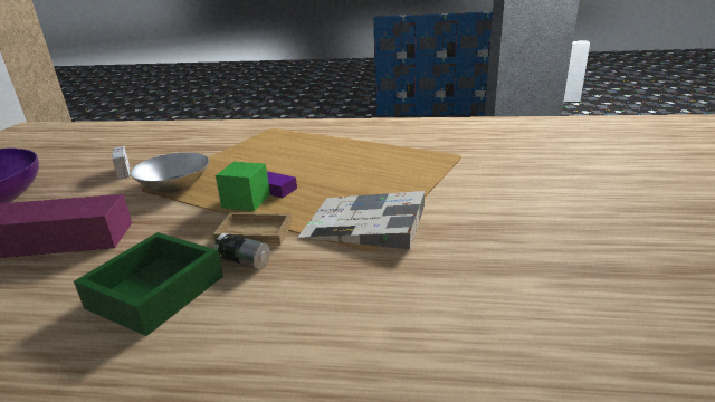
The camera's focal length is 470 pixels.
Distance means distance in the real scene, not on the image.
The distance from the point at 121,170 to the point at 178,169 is 83 millimeters.
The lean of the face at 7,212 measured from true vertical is 90 deg.
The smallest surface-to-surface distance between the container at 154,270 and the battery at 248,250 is 15 millimeters.
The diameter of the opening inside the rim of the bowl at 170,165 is 99 millimeters.
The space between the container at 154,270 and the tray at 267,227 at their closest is 41 millimeters.
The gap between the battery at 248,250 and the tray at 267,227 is 9 millimeters.
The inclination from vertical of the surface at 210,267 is 0 deg.
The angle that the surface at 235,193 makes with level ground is 90 deg.
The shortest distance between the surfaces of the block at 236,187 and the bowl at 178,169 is 52 millimeters.
